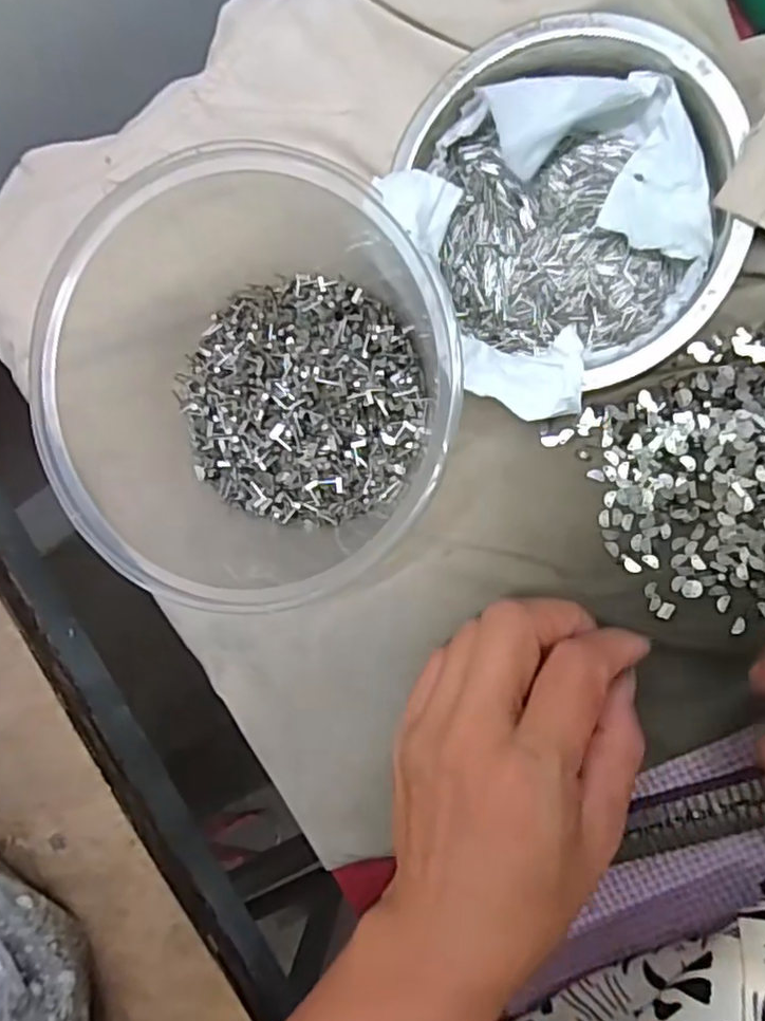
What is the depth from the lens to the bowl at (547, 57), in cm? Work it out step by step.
Edges: (469, 53), (705, 325)
Physical size across the view ≈ 12.8 cm
Size in the image = √((705 − 469)² + (325 − 53)²) = 360 px
Focal length ≈ 690 px
Depth = focal length × physical size / size in the image = 690 × 12.8 / 360 = 24.5 cm
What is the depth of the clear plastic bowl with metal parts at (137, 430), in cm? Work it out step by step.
Edges: (244, 140), (244, 613)
Physical size across the view ≈ 16.8 cm
Size in the image = 613 − 140 = 473 px
Depth = focal length × physical size / size in the image = 690 × 16.8 / 473 = 24.5 cm
